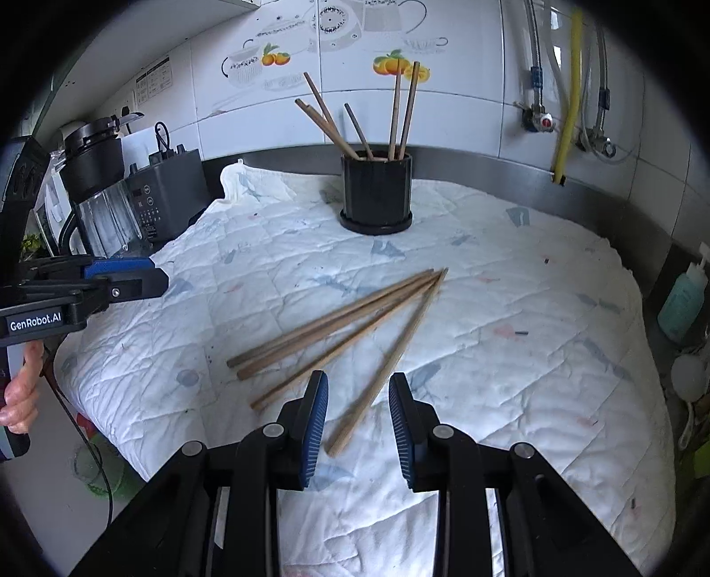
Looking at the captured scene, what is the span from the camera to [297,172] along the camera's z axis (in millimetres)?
492

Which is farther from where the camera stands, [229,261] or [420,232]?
[420,232]

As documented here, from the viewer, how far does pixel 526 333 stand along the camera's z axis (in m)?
0.228

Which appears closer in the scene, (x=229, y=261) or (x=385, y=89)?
(x=229, y=261)

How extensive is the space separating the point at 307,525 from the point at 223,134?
2.293 ft

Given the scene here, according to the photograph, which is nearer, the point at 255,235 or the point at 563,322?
the point at 563,322

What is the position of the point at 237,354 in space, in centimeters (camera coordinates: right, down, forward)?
(-10.5, 4.2, 22.3)

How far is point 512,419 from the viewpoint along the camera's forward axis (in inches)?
6.49

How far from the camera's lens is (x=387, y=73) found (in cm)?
34.8

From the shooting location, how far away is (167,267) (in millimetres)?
348

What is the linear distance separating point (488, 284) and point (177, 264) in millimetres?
436

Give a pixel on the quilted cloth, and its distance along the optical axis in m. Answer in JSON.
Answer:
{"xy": [510, 311], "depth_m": 0.254}

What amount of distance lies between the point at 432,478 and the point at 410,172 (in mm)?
380

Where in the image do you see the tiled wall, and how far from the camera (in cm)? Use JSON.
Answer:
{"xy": [466, 111], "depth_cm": 35.9}

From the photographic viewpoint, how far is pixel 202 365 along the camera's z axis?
0.704 ft

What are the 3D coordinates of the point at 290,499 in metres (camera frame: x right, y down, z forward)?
(-0.041, 0.119, 0.134)

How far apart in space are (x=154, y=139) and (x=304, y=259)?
0.553 metres

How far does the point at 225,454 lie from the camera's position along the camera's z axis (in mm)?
69

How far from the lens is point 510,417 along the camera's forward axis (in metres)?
0.166
